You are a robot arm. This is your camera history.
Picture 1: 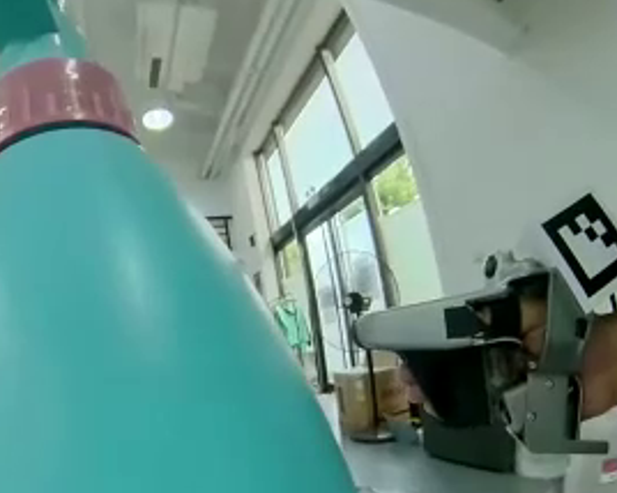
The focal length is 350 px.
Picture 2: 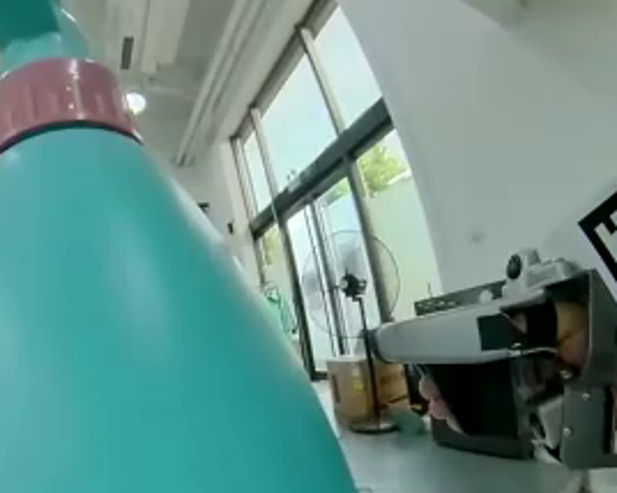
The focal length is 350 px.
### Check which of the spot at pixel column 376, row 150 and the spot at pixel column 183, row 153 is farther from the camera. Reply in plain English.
The spot at pixel column 183, row 153 is farther.

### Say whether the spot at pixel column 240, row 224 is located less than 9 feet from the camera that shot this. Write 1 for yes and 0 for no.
0

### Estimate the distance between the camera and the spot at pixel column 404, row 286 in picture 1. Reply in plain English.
Around 13.0 feet.

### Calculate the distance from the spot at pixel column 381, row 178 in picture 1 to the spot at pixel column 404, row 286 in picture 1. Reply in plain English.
Straight line: 4.1 feet.

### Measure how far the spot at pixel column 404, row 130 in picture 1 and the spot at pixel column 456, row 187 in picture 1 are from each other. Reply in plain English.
~2.5 feet

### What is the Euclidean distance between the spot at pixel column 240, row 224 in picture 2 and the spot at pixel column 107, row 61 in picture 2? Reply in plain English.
11.8 feet

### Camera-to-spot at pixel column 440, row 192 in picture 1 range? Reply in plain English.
The depth is 10.0 feet.

